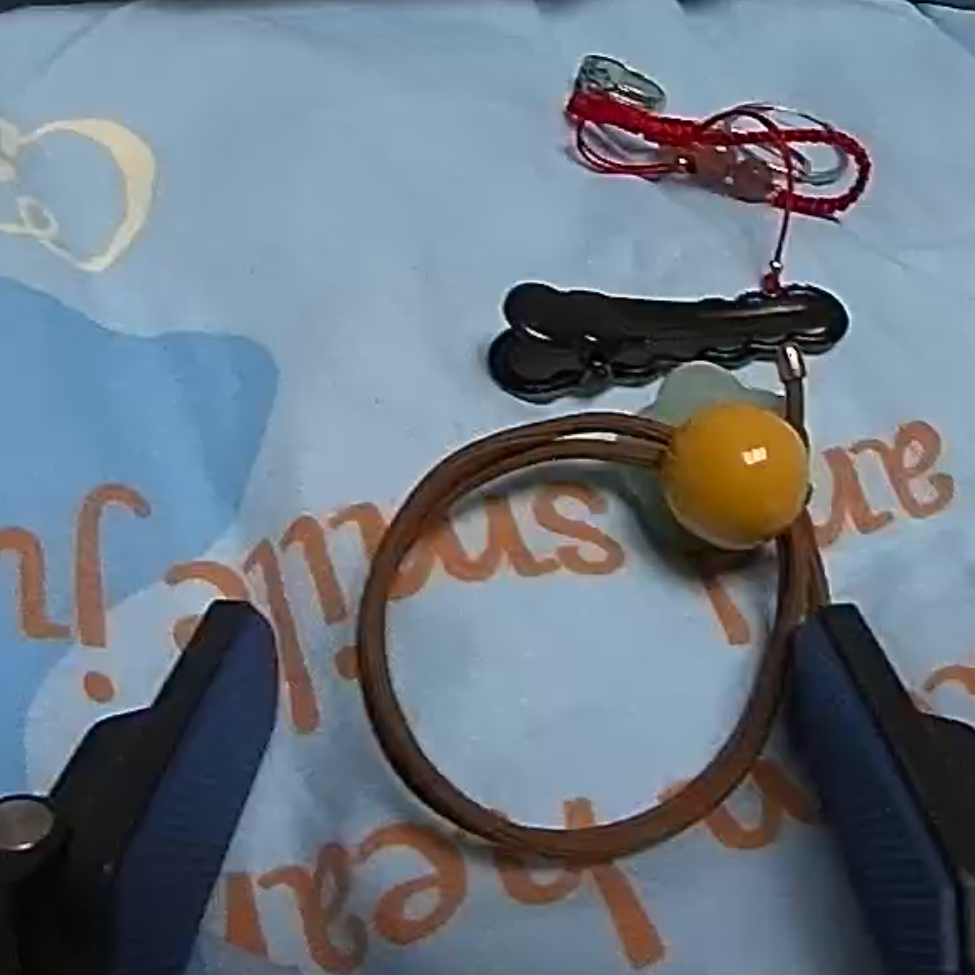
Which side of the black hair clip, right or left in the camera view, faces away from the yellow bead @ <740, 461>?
left
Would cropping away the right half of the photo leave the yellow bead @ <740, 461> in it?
no
